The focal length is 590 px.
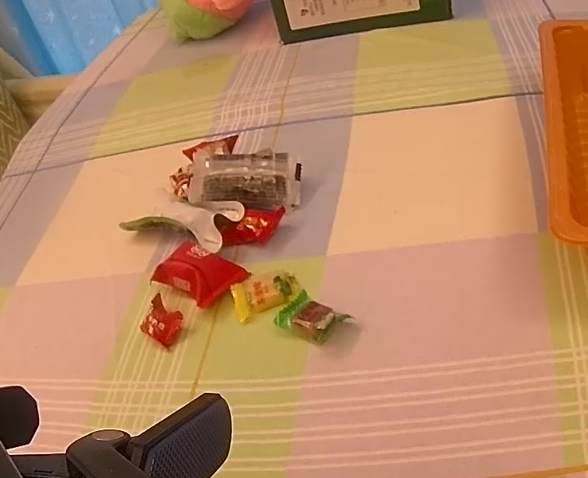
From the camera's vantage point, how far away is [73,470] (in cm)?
8.4

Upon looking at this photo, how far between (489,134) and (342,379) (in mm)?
251

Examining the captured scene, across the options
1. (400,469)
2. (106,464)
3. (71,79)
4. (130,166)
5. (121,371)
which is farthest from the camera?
(71,79)

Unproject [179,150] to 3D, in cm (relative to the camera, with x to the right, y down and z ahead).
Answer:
(-11.6, -8.7, 58.4)

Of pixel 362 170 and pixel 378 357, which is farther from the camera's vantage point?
pixel 362 170

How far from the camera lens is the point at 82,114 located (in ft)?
2.36

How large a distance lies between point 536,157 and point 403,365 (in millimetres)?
211

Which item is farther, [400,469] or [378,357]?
[378,357]

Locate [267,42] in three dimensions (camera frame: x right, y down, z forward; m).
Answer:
(-0.040, -0.242, 0.714)

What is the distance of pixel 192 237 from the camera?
0.48 m

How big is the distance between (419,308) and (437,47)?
34.8 cm

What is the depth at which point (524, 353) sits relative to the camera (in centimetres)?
31.7

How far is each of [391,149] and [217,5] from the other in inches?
13.69

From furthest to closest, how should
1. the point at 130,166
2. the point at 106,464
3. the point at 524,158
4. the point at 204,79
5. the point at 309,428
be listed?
the point at 204,79
the point at 130,166
the point at 524,158
the point at 309,428
the point at 106,464

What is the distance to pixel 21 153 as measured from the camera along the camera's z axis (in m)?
0.70

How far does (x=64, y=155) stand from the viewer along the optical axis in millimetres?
657

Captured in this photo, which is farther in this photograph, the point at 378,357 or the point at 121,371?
the point at 121,371

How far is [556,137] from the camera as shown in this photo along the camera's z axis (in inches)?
13.65

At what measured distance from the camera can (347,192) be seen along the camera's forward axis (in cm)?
46.7

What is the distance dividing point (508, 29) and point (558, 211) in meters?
0.38

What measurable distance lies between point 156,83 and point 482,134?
42.4 centimetres

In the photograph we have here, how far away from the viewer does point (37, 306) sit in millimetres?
478

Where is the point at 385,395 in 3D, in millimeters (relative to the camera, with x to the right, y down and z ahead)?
(50, 89, 327)
